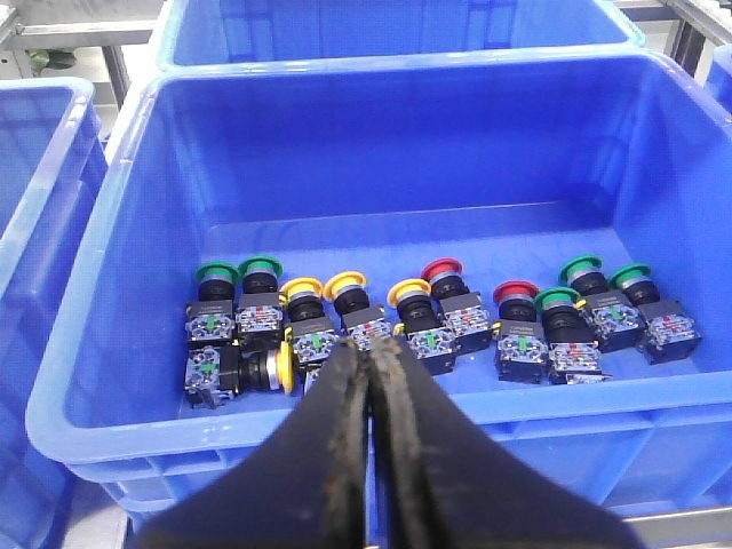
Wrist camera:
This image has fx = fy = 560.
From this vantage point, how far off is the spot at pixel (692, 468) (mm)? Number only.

321

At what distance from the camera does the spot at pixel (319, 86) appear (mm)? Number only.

460

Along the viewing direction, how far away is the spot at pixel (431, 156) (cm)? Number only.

52

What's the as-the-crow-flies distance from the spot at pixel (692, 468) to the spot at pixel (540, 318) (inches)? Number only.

6

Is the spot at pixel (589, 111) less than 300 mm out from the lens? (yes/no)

no

